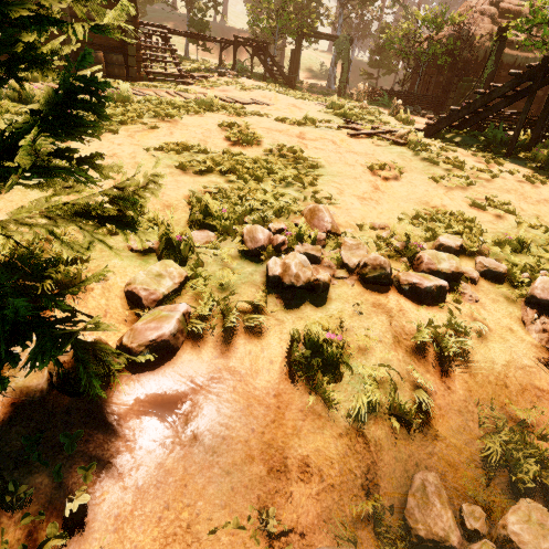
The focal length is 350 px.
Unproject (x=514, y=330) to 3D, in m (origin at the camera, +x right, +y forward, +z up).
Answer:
(2.78, 3.95, -0.64)

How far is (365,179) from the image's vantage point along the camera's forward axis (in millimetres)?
6472

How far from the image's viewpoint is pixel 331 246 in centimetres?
425

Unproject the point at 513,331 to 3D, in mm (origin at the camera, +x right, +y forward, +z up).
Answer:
(2754, 3935, -651)

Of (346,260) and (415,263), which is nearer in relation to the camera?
(346,260)

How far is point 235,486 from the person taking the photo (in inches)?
105

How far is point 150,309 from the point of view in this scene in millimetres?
3322

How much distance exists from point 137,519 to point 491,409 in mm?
3114

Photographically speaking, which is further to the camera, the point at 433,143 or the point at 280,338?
the point at 433,143

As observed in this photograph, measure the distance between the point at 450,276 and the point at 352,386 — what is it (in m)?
2.07

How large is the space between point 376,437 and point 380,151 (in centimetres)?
633

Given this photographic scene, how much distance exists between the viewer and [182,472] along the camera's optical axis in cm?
261

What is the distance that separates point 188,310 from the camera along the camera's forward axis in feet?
11.0

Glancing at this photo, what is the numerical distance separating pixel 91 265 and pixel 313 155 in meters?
5.02

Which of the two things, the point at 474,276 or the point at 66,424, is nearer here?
the point at 66,424

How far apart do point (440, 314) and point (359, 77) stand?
51.1 meters

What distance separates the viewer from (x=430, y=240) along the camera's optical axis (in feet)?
16.3

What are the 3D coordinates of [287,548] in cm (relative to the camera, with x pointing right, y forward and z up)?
(10, 249, -179)

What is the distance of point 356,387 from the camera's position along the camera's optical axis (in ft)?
10.3

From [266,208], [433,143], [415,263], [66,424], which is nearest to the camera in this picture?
[66,424]

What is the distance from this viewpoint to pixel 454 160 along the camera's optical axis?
710cm

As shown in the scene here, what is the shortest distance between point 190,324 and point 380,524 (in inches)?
85.6

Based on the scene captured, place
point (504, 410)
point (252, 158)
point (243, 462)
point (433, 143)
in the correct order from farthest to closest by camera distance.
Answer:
point (433, 143)
point (252, 158)
point (504, 410)
point (243, 462)
